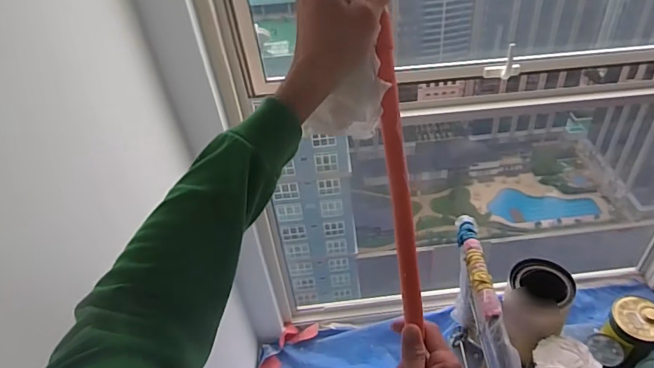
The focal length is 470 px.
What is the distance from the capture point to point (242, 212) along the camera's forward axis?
387 millimetres

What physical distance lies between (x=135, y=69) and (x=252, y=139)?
700 mm

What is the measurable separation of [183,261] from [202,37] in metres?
0.85

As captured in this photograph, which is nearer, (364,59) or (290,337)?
(364,59)

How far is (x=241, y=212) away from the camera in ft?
1.27

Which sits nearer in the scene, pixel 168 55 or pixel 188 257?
pixel 188 257

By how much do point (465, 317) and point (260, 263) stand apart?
69.8cm

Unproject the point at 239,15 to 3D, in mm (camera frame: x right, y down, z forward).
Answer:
(-220, -428, 1237)

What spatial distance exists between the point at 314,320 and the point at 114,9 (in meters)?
1.38

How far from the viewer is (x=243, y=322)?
5.564 ft

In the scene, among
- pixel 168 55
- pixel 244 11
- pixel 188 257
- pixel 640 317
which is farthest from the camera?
pixel 640 317

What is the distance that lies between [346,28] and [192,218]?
0.661 feet

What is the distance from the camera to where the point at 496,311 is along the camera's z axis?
3.000ft

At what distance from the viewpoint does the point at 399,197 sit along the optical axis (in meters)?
0.45

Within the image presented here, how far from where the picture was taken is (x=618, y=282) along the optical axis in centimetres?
197.4

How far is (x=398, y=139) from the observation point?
44.6cm

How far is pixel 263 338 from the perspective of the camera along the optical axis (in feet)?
5.89

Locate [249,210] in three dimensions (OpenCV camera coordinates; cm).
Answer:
(-6.4, 2.3, 39.8)

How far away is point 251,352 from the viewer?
1738 millimetres

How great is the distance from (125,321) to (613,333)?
1567 millimetres

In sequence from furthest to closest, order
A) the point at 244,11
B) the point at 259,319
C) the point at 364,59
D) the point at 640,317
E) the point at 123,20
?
the point at 259,319 > the point at 640,317 > the point at 244,11 > the point at 123,20 > the point at 364,59

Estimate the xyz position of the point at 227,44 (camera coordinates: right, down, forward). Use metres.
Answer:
(-0.246, -0.346, 1.206)

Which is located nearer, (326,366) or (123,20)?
(123,20)
